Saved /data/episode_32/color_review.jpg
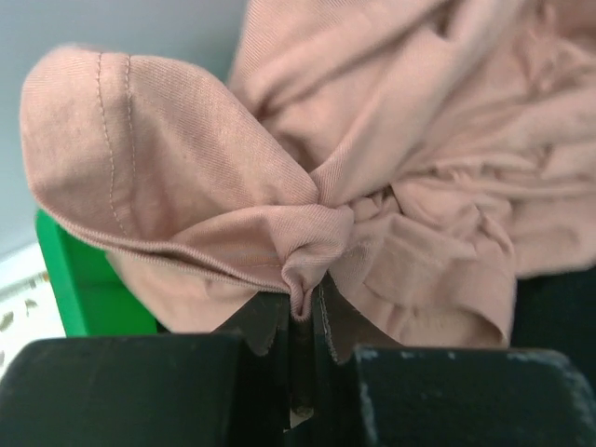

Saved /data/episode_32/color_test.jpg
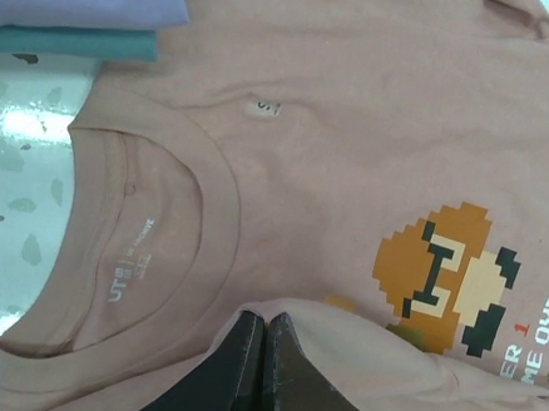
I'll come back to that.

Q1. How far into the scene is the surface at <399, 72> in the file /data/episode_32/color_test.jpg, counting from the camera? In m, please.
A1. 0.318 metres

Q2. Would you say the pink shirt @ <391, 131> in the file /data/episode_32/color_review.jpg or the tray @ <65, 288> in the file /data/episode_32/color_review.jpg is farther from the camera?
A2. the tray

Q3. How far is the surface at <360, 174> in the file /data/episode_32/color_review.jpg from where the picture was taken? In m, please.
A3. 0.134 metres

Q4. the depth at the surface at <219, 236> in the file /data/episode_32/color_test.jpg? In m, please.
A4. 0.299 metres

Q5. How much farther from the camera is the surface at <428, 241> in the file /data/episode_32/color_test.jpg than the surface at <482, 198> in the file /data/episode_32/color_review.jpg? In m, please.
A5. 0.173 metres

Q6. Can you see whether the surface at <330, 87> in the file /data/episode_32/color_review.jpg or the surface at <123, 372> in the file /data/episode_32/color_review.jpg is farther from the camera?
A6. the surface at <330, 87> in the file /data/episode_32/color_review.jpg

